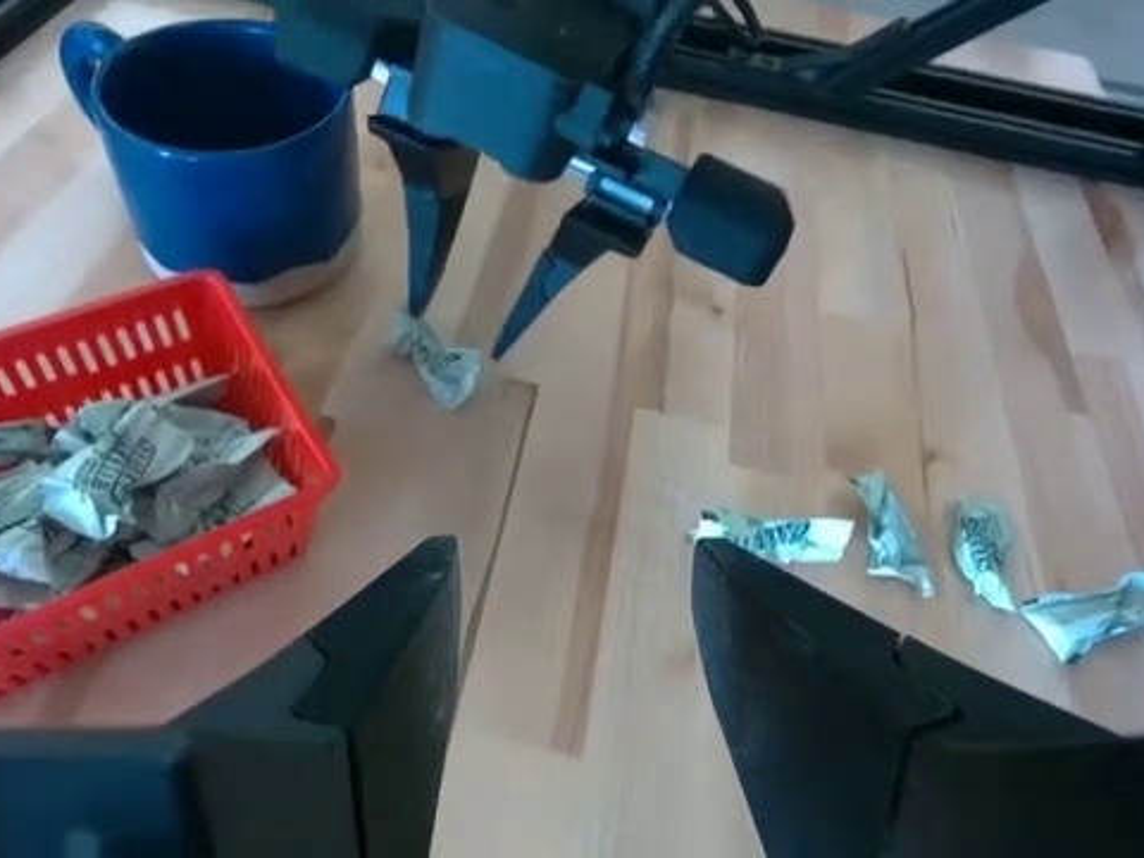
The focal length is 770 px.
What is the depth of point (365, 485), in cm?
30.8
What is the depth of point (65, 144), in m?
0.41
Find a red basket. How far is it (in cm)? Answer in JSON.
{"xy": [160, 337], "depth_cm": 29.6}
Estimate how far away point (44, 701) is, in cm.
24.8
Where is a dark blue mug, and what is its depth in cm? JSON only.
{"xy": [225, 129], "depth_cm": 37.1}
